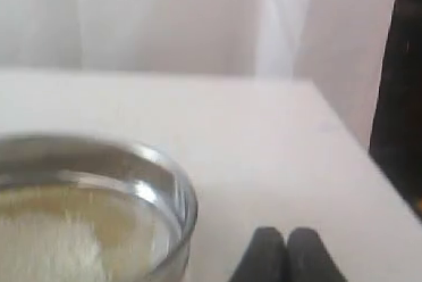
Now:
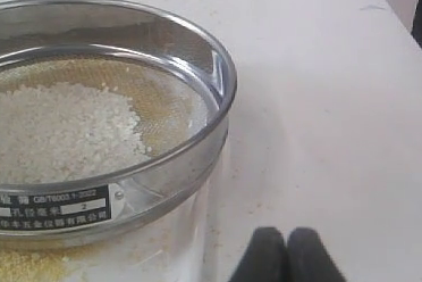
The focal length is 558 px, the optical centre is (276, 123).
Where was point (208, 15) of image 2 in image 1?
[171, 137]
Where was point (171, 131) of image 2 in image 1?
[133, 255]
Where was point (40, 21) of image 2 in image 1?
[7, 153]
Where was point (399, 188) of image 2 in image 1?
out of view
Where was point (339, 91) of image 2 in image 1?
[297, 206]
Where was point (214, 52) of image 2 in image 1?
[175, 177]
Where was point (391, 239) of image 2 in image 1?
out of view
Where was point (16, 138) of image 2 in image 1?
out of view
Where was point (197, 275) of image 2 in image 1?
out of view
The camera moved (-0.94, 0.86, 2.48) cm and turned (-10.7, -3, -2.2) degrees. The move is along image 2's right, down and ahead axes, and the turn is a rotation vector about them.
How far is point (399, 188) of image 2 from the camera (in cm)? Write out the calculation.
In image 1: out of view, so can't triangulate
Depth ~ 37.9 cm
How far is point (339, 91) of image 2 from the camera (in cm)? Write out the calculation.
In image 1: (297, 206)
Lens distortion: small
With the camera's turn undone = (297, 206) rotated by (10.7, 3, 2.2) degrees = (325, 103)
Disparity in x = 325 - 339 = -14 px
Pixels from centre = 325 - 276 = 49 px
Depth = (focal length * move right - pixels from centre * move ahead) / disparity = (558 * (-0.94) - 49 * 2.48) / (-14) = (-524.52 - 121.52) / (-14) = -646.04 / (-14) = 46.1 cm
